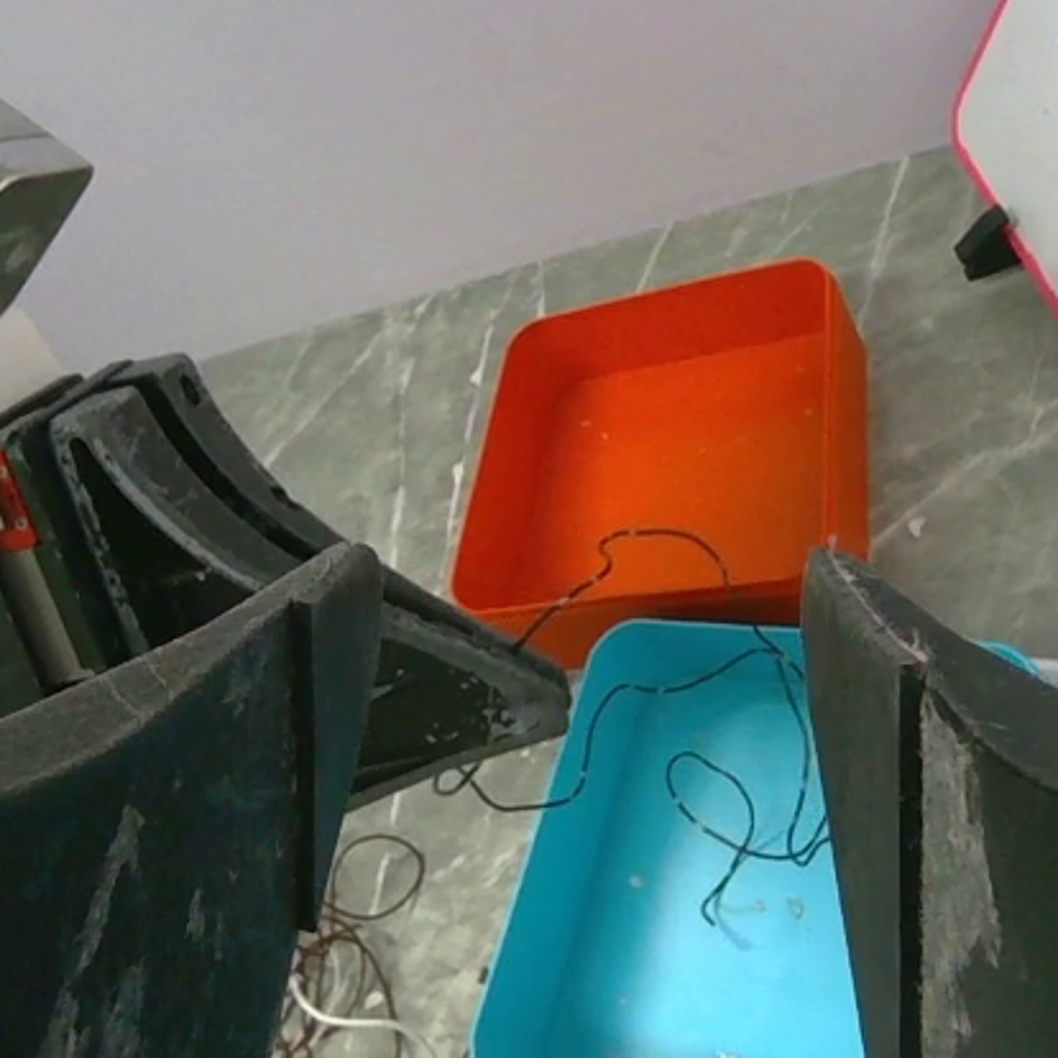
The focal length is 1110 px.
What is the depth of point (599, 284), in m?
0.697
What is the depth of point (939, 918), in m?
0.084
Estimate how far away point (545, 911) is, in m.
0.430
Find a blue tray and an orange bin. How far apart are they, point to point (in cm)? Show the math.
Blue tray: at (622, 980), depth ≈ 43.5 cm
Orange bin: at (681, 392), depth ≈ 61.0 cm
Gap across the image ≈ 24.1 cm
Depth gap = 61.0 − 43.5 = 17.5 cm
Distance = √(gap across the image² + depth gap²) = √(24.1² + 17.5²) = 29.8 cm
